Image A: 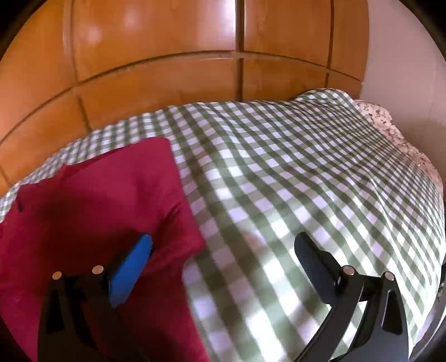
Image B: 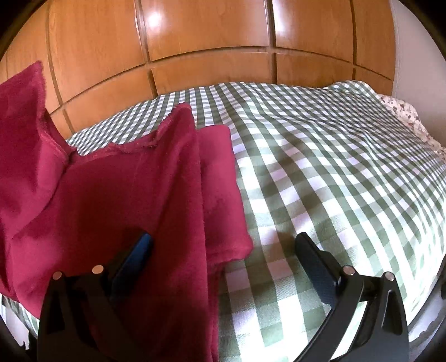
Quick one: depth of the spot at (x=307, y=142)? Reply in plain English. The camera is 195 millimetres from the spot at (x=307, y=142).
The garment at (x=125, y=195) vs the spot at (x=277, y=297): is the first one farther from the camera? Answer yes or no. Yes.
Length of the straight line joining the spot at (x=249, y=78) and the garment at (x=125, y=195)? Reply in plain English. Approximately 538 millimetres.
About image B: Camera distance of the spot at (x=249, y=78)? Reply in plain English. About 493 millimetres.
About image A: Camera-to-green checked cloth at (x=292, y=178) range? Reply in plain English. Maybe 195 millimetres.
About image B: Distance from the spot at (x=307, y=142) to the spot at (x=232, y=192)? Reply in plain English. About 133 millimetres.
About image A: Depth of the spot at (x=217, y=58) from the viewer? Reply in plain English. Maybe 325 millimetres.
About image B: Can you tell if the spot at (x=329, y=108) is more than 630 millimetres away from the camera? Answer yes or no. No.
